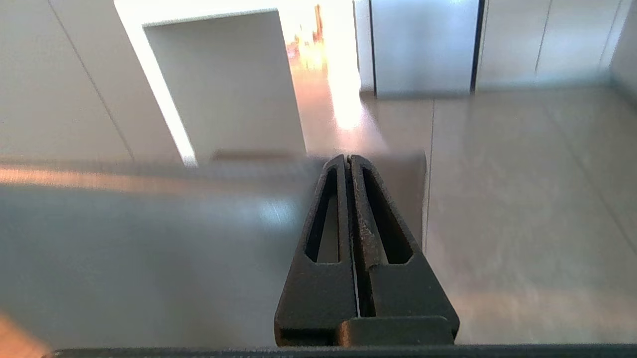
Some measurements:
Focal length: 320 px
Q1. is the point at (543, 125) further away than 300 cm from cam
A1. No.

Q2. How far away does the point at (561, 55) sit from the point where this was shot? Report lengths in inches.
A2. 74.5 in.

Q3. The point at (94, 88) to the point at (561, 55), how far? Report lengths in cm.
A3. 256.3 cm.

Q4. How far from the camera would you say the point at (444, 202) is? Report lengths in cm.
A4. 130.1 cm.

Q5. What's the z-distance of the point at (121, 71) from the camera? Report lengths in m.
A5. 1.628 m.

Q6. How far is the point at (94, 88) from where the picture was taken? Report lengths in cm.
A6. 151.4 cm.

